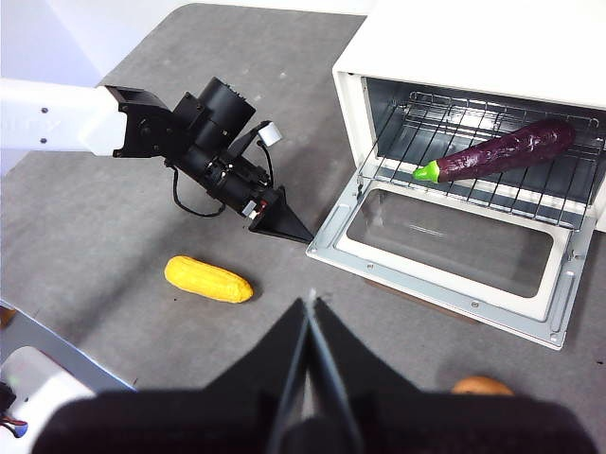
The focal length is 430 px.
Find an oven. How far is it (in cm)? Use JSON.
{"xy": [438, 78], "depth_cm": 41.8}
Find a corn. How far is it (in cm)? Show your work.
Position in the image: (194, 276)
Edge pixels: (204, 295), (214, 266)
Span in pixels = sqrt((214 - 204)^2 + (295 - 266)^2) = 31 px
Real span ≈ 3.9 cm
Depth = focal length * real span / span in pixels = 430 * 3.9 / 31 = 54.1 cm
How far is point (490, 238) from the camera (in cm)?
53.4
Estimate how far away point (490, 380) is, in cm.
41.1
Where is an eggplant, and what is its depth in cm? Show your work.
Position in the image: (535, 144)
Edge pixels: (489, 140), (500, 172)
Span in pixels = sqrt((500 - 489)^2 + (172 - 140)^2) = 34 px
Real span ≈ 3.7 cm
Depth = focal length * real span / span in pixels = 430 * 3.7 / 34 = 46.8 cm
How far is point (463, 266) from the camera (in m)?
0.523
